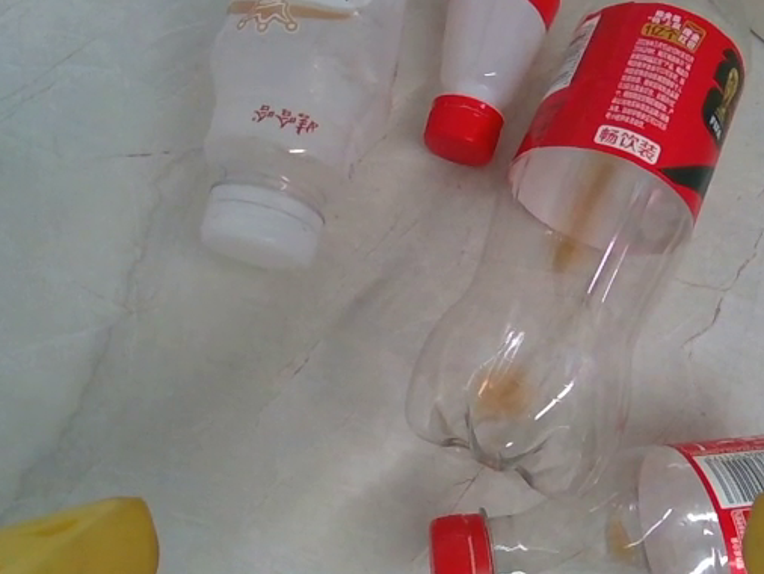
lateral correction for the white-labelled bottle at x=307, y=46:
Left
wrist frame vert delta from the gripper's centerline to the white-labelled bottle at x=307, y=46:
Up: 0.063m
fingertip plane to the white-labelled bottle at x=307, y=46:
0.145m
